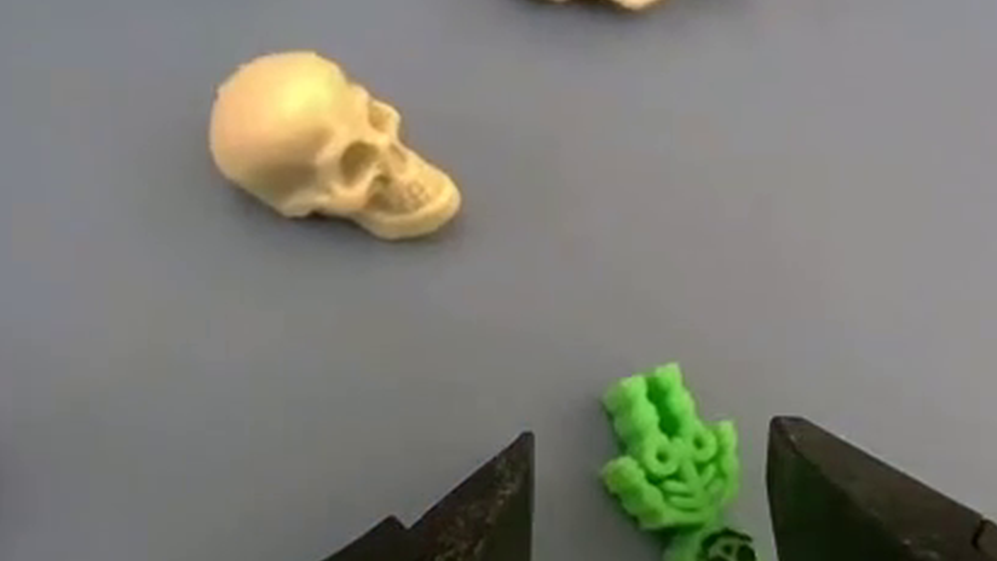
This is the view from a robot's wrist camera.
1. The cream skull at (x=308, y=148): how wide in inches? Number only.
0.8
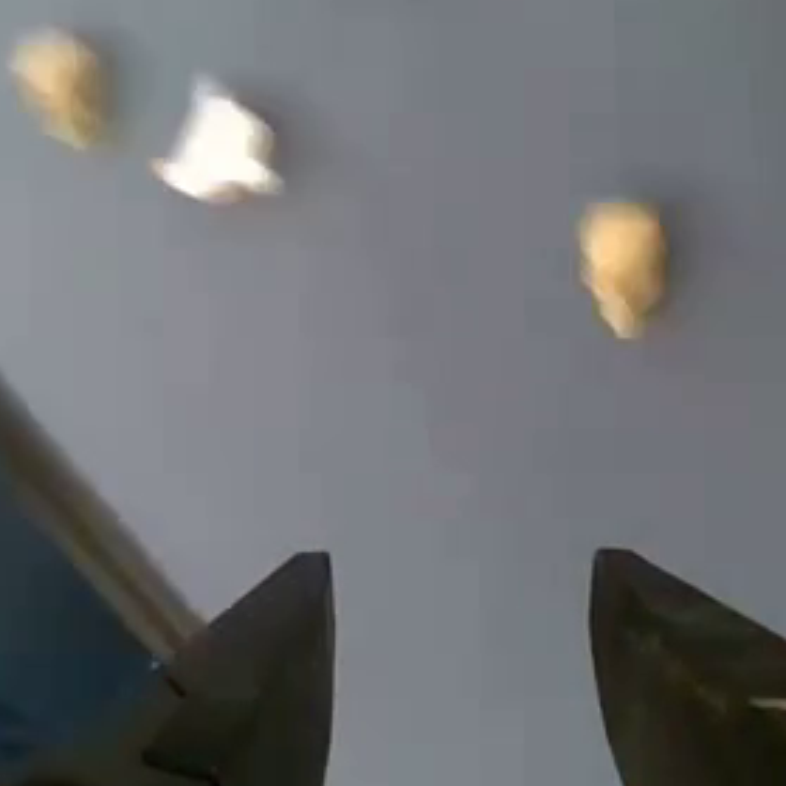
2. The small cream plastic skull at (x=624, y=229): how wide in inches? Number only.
0.6
